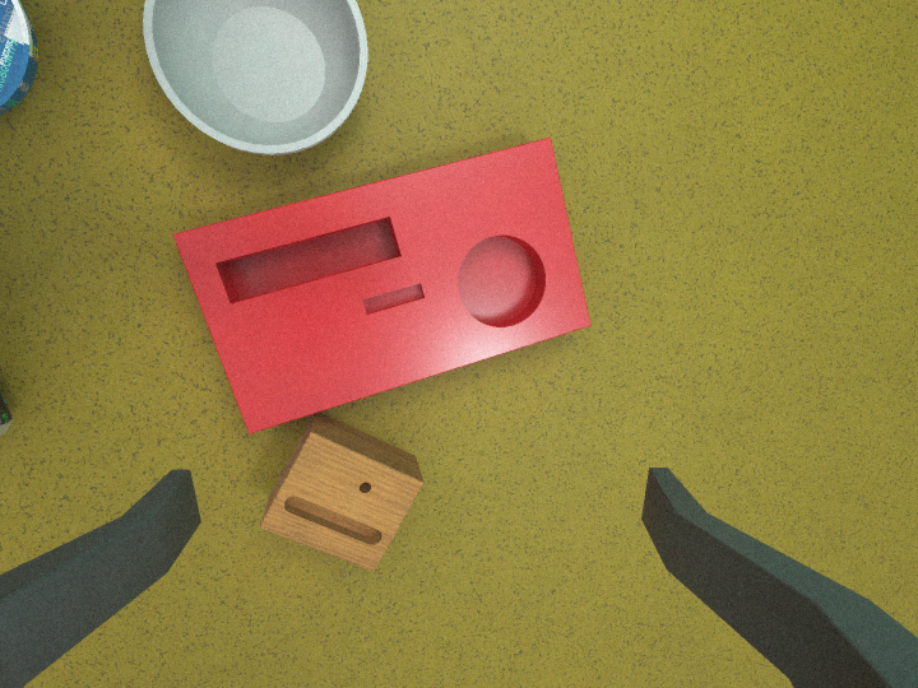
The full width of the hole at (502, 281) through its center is 0.048m.
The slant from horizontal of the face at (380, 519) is 0°.
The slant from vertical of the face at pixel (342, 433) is 0°.
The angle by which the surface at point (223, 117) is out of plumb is 41°.
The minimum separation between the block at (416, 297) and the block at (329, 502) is 0.005m.
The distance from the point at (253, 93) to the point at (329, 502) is 0.205m.
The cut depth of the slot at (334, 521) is 0.007m.
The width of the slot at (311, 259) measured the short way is 0.020m.
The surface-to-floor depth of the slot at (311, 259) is 0.023m.
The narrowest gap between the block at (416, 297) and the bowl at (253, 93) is 0.021m.
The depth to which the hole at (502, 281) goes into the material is 0.016m.
